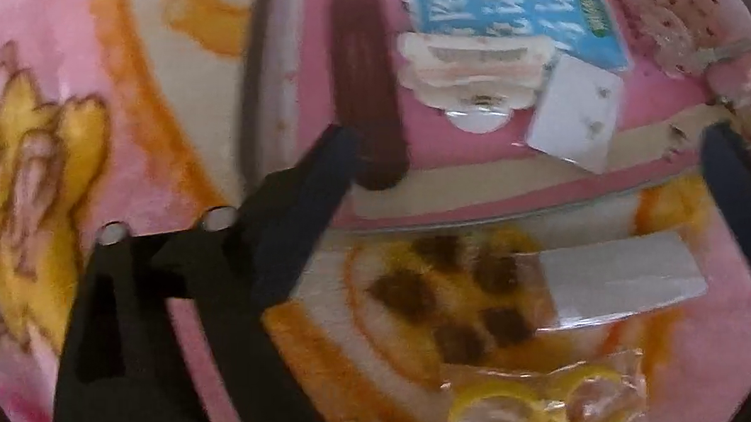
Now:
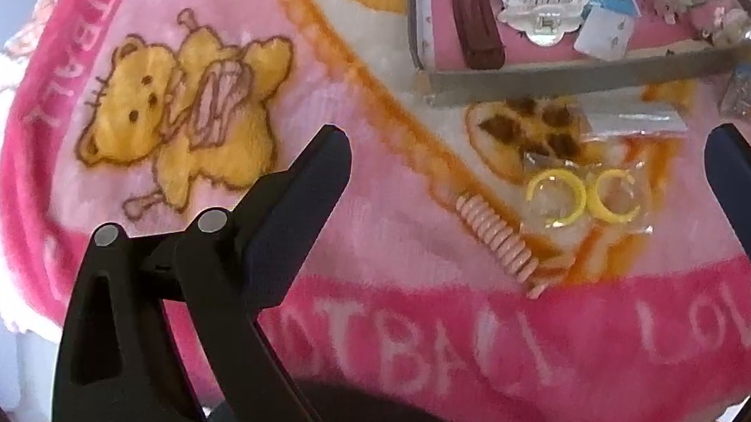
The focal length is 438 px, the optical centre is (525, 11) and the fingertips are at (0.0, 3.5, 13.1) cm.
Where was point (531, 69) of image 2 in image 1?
[452, 199]
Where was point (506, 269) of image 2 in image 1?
out of view
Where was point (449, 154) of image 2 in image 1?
[322, 341]
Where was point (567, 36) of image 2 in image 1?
[516, 117]
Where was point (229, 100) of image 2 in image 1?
[35, 207]
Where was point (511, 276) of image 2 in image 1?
out of view
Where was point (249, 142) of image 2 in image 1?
[57, 285]
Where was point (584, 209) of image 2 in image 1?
out of view
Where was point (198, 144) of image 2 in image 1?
[17, 266]
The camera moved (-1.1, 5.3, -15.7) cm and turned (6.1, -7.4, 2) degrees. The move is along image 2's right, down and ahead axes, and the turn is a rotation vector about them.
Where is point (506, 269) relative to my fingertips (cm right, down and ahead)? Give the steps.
Match in image 1: out of view, so can't triangulate
Depth ≈ 22.1 cm
Right of the camera ≈ -1.1 cm
Down from the camera ≈ 14.9 cm
Offset = (right, down, depth) - fingertips = (-1.1, 14.9, 22.1) - (0.0, 3.5, 13.1) = (-1.1, 11.4, 9.0) cm
Would the fingertips close on that exact spot? no
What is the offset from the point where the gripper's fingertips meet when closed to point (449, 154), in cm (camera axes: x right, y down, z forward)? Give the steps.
Match in image 1: (322, 341)
Lens distortion: too large to triangulate
Depth ≈ 27.6 cm
Right of the camera ≈ -5.0 cm
Down from the camera ≈ 9.4 cm
Offset = (right, down, depth) - fingertips = (-5.0, 9.4, 27.6) - (0.0, 3.5, 13.1) = (-5.0, 5.9, 14.5) cm
Would the fingertips close on that exact spot? no
